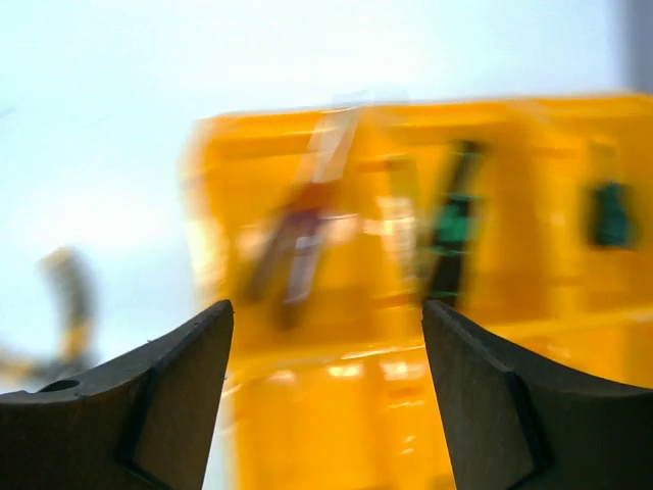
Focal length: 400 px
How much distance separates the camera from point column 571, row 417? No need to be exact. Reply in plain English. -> Point column 571, row 417 lies at roughly 6cm from the camera.
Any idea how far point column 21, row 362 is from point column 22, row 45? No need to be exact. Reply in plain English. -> Point column 22, row 45 lies at a distance from point column 21, row 362 of about 26cm.
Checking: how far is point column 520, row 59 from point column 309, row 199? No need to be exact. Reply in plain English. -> Between point column 520, row 59 and point column 309, row 199, the distance is 23cm.
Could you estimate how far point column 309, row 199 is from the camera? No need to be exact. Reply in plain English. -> In this image, the depth of point column 309, row 199 is roughly 32cm.
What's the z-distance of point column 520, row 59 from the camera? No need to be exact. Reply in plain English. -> The range from the camera to point column 520, row 59 is 35cm.
